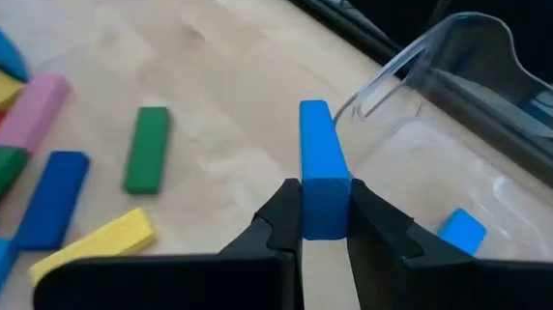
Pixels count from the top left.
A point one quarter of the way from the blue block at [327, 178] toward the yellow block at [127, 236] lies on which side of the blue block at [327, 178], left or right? Left
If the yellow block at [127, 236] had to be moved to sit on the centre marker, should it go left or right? Right
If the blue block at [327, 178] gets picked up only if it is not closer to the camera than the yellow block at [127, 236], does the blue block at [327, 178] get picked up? No
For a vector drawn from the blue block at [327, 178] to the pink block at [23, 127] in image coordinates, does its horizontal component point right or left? Left
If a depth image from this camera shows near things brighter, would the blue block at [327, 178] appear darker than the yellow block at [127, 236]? No
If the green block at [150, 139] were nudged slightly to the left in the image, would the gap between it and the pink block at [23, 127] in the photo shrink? Yes
